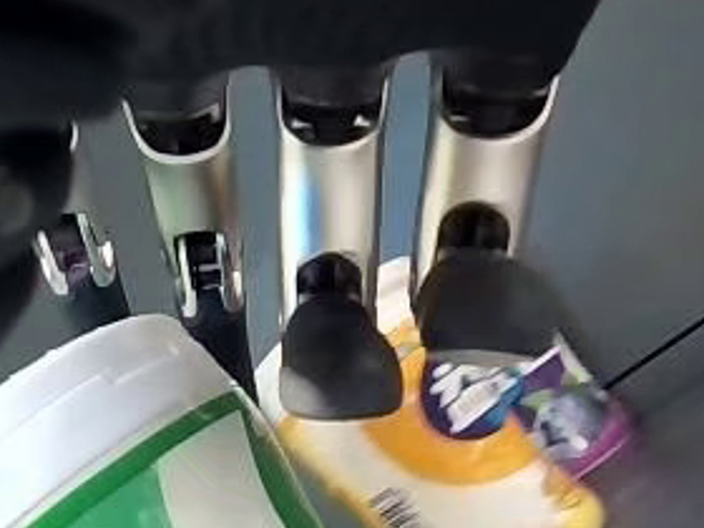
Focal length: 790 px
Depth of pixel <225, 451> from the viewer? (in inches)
4.9
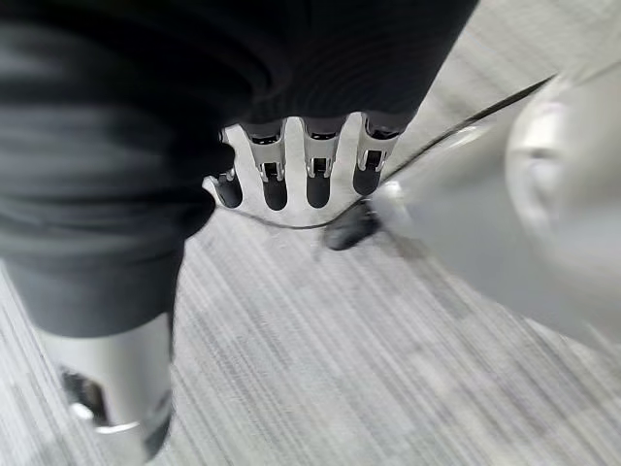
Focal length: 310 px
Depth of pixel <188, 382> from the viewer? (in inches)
26.1
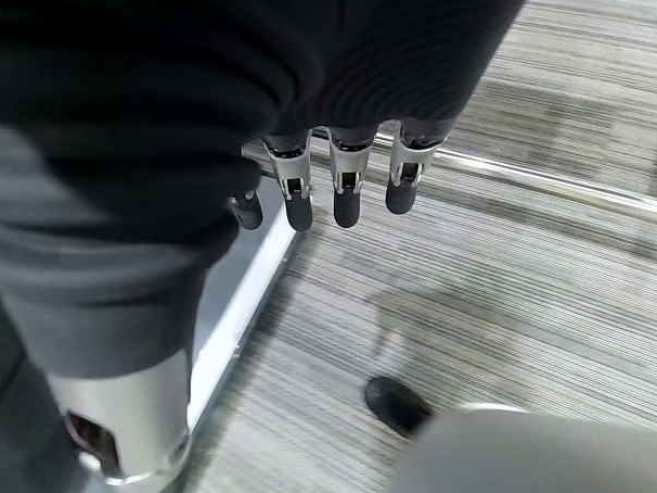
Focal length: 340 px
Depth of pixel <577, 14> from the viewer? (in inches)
28.2
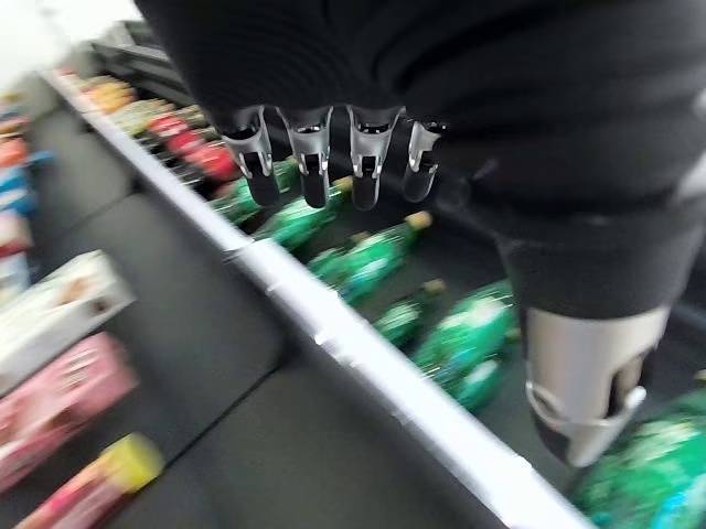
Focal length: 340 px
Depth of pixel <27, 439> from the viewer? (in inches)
14.0
